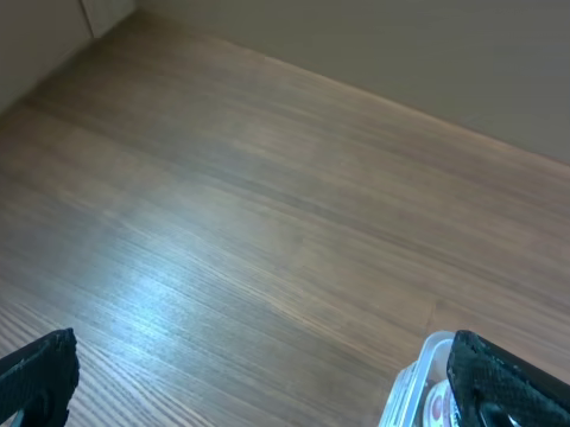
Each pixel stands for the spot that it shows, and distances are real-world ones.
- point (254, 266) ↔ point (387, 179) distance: 22 cm
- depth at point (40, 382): 8 cm
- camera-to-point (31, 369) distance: 7 cm
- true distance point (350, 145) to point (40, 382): 51 cm
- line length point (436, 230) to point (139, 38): 56 cm
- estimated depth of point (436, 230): 48 cm
